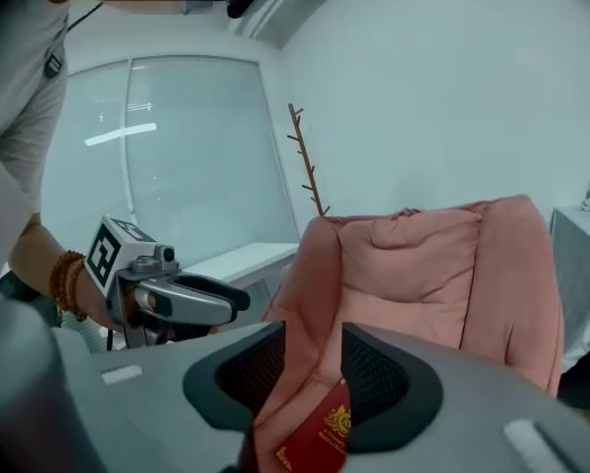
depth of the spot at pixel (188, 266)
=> 0.993 m
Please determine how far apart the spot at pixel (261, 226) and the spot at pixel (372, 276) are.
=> 0.988 m
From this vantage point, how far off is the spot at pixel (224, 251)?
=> 1.119 m
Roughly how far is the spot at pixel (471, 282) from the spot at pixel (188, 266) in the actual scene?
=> 1.282 m
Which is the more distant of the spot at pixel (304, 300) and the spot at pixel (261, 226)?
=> The spot at pixel (261, 226)
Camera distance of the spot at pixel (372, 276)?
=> 0.406 m
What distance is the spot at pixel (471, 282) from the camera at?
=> 0.237 m
